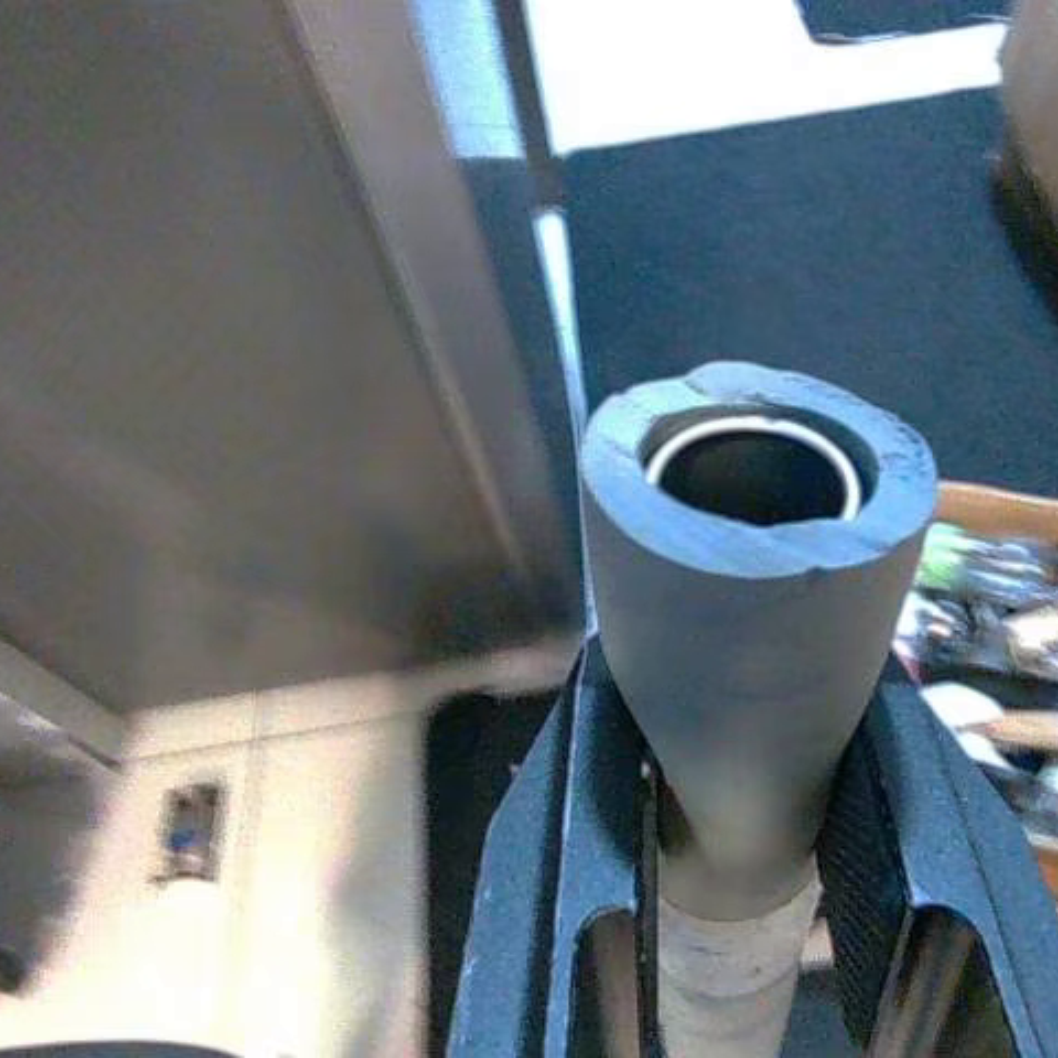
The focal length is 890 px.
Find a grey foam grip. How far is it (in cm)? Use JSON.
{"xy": [746, 633], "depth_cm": 6.3}
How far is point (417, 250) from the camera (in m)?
0.576
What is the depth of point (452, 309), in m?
0.621
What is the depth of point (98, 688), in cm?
97.8
